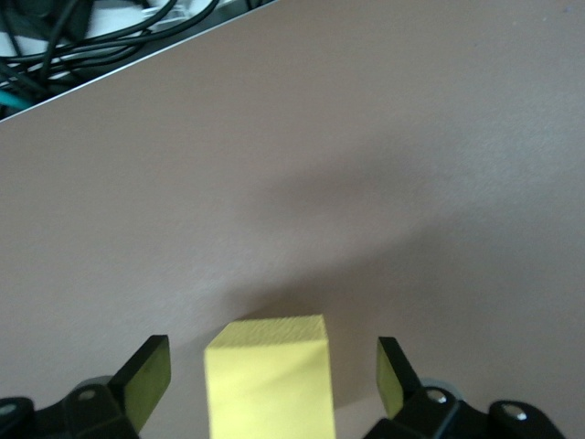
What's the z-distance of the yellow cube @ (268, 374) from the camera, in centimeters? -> 17.1 centimeters.
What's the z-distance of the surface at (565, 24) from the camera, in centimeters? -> 23.4 centimeters.
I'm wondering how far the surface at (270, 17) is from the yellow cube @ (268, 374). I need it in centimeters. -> 22.5 centimeters.
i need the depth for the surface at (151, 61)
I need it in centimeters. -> 24.1 centimeters.
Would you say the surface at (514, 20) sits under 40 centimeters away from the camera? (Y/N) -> Y.
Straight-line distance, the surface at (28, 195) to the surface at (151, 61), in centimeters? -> 12.4 centimeters.
